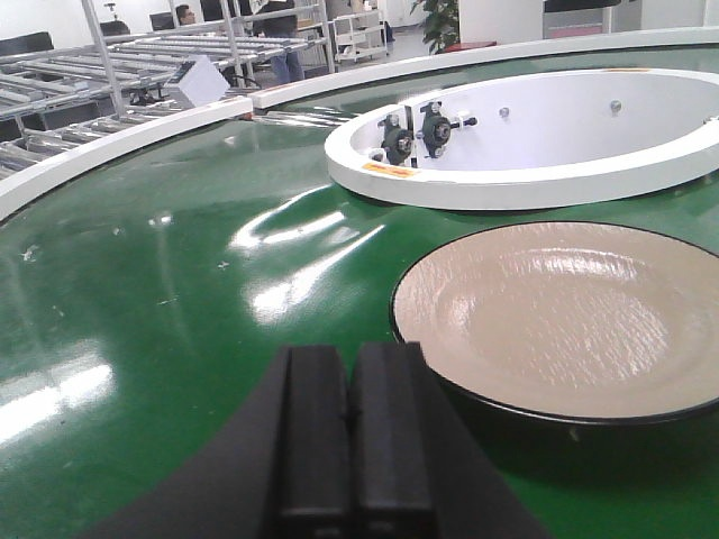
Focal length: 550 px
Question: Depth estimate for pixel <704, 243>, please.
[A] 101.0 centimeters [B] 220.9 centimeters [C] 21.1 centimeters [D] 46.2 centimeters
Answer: D

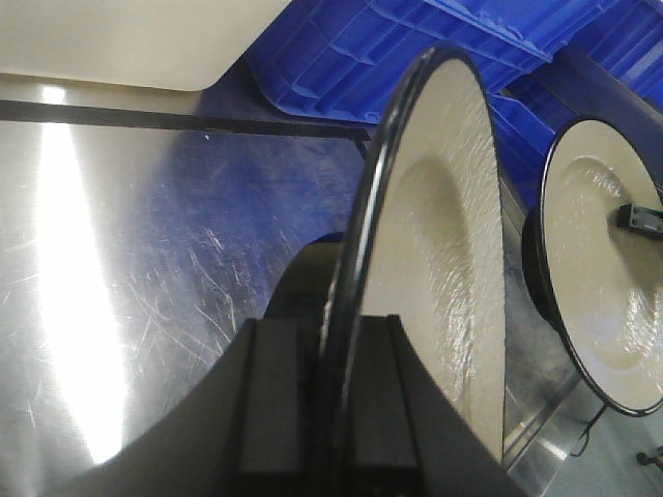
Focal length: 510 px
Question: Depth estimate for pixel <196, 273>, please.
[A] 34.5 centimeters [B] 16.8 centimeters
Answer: A

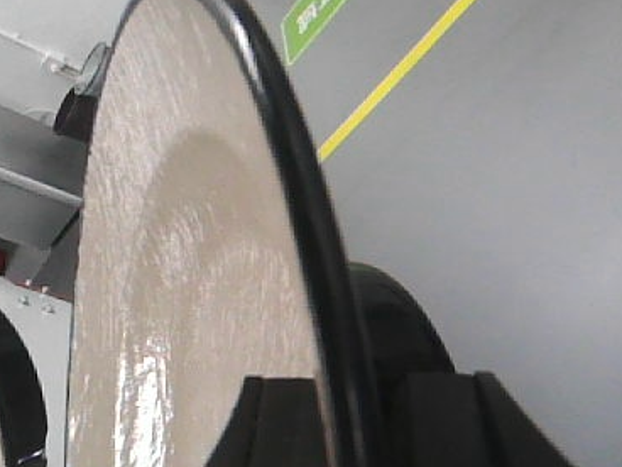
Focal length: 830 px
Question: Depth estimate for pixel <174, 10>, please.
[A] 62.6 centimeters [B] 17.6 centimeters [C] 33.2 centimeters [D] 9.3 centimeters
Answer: B

